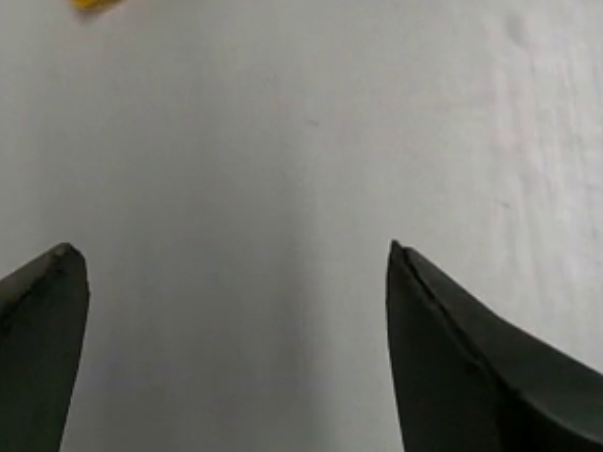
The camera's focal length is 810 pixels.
**How far off is pixel x=228, y=177 from whoever took this picture in inches?**
11.8

**Taking depth into account, what's the distance between pixel x=197, y=117 and pixel x=44, y=376 in inches?**
7.4

**For this image, determine the depth of pixel x=54, y=330. Report lengths in inches.**
5.0

**What's the distance to pixel x=197, y=117 from the camera position in inches?**
11.8

**What's the range from the camera to pixel x=183, y=202 in inches?**
11.9

**How far is pixel x=266, y=253 to pixel x=168, y=266 in inches?**
1.5

**I need to know which of pixel x=44, y=376 and pixel x=168, y=266 is farther from the camera.**
pixel x=168, y=266

